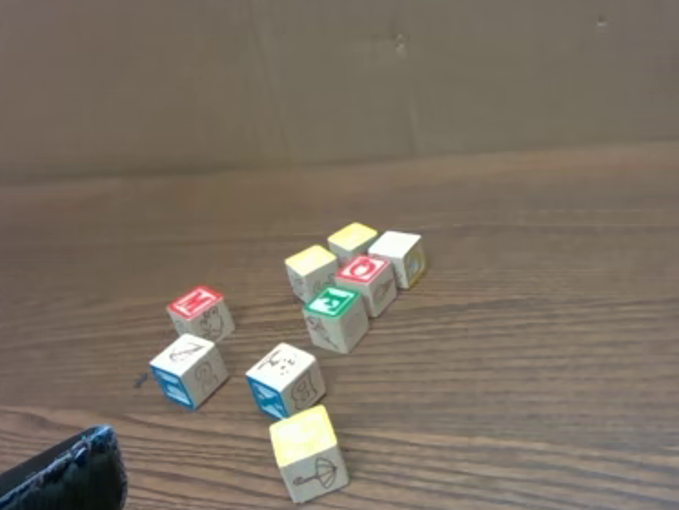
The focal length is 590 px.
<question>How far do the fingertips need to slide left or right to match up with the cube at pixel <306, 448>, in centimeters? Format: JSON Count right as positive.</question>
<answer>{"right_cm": -4.8}</answer>
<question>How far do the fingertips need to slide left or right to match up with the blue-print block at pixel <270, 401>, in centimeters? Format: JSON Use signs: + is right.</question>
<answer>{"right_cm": -7.8}</answer>
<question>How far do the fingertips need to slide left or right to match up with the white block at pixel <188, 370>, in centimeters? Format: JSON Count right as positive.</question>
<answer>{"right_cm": -13.1}</answer>
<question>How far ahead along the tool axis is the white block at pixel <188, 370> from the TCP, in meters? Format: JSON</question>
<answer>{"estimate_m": 0.216}</answer>
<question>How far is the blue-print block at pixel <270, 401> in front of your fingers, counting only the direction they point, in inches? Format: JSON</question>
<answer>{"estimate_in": 7.8}</answer>
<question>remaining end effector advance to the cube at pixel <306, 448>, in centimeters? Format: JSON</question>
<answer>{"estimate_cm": 14.6}</answer>
